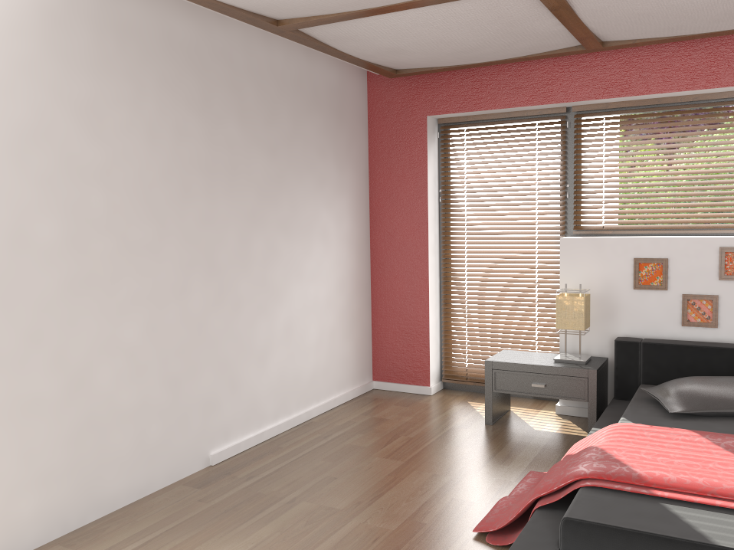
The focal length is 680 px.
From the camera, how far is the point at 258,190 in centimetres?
410

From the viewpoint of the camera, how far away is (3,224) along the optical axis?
2.69 metres

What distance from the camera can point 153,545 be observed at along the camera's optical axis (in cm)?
286

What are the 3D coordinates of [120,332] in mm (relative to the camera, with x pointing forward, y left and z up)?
(3212, 1161, -269)

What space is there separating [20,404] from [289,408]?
1.93 m

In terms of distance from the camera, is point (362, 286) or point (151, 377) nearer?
point (151, 377)

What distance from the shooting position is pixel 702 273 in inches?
163

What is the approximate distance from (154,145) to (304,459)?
188 cm

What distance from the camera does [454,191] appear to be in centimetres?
516

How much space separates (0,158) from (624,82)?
360cm

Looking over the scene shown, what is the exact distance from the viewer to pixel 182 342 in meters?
3.57

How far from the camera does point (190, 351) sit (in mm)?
3622

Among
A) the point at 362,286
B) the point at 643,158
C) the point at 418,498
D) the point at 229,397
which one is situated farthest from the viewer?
the point at 362,286

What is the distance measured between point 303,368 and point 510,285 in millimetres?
1650

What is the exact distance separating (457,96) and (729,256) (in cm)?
210

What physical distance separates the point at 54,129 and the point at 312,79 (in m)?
2.08

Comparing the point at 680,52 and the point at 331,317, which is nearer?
the point at 680,52

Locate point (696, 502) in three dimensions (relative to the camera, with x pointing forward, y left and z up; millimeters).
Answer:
(2391, -1166, -803)

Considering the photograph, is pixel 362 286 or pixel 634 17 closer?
pixel 634 17

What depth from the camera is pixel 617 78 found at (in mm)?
4368

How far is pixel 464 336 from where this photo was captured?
5226mm

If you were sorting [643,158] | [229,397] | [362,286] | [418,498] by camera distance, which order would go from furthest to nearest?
[362,286], [643,158], [229,397], [418,498]

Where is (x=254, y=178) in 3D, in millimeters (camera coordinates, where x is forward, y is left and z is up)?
(4065, 670, 579)
